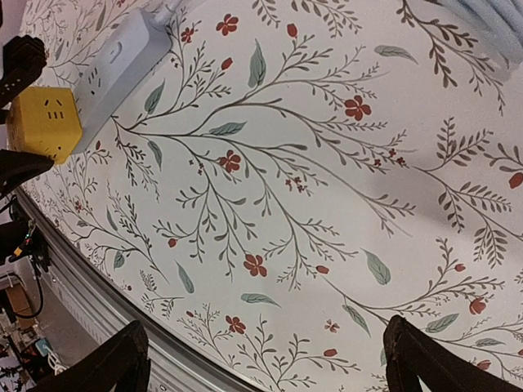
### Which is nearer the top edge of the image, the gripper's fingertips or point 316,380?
the gripper's fingertips

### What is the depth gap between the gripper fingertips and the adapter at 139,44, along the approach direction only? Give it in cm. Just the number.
14

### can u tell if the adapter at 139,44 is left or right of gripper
left

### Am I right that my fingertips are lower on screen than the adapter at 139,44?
yes

